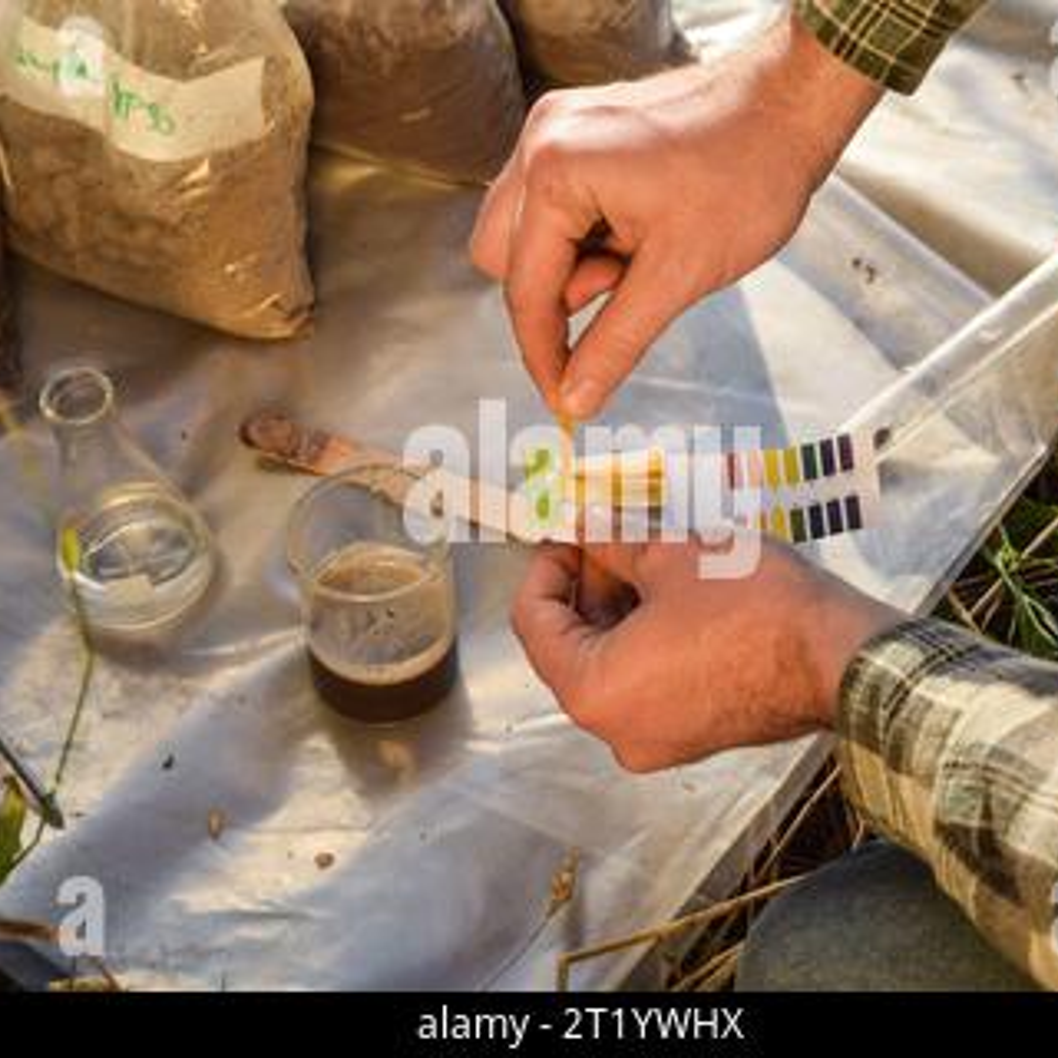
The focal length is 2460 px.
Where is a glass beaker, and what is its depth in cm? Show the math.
Position in the image: (120, 517)
Opposite edges: (67, 368), (160, 629)
Size in the image = √((160 − 67)² + (629 − 368)²) = 277 px
Physical size ≈ 12.2 cm
Depth = focal length × physical size ÷ size in the image = 2460 × 12.2 ÷ 277 = 108.3 cm
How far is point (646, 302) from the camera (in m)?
0.958
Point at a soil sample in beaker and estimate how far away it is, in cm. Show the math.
Position in the image: (381, 633)
Opposite edges: (378, 543), (388, 722)
Size in the image = √((388 − 378)² + (722 − 543)²) = 179 px
Physical size ≈ 7.5 cm
Depth = focal length × physical size ÷ size in the image = 2460 × 7.5 ÷ 179 = 103.1 cm
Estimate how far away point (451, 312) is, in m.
1.194
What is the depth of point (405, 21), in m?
1.127
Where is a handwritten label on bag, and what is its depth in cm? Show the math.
Position in the image: (133, 94)
Opposite edges: (11, 61), (266, 130)
Size in the image = √((266 − 11)² + (130 − 61)²) = 264 px
Physical size ≈ 11.7 cm
Depth = focal length × physical size ÷ size in the image = 2460 × 11.7 ÷ 264 = 109.0 cm
